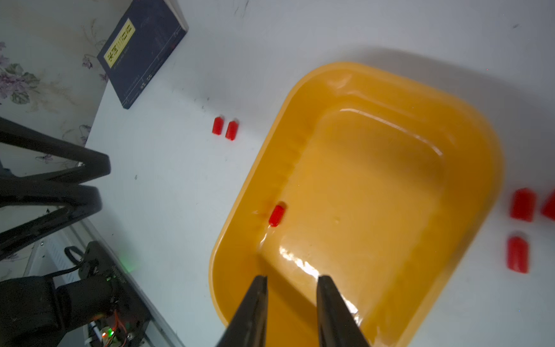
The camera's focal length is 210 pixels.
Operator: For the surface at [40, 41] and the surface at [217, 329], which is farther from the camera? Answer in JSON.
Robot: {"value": "surface at [40, 41]"}
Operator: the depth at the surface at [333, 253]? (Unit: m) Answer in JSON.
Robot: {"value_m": 0.221}
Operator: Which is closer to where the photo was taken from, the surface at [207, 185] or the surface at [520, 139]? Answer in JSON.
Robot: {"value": "surface at [520, 139]"}
